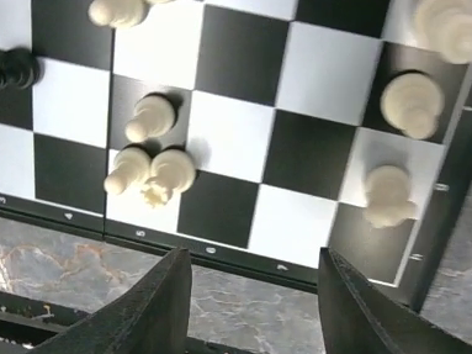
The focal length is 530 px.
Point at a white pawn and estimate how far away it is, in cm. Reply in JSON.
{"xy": [152, 122], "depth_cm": 19.5}
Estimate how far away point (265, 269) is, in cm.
22.9
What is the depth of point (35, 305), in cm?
28.2
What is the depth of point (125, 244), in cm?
23.5
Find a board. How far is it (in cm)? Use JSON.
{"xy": [275, 52], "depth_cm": 18.9}
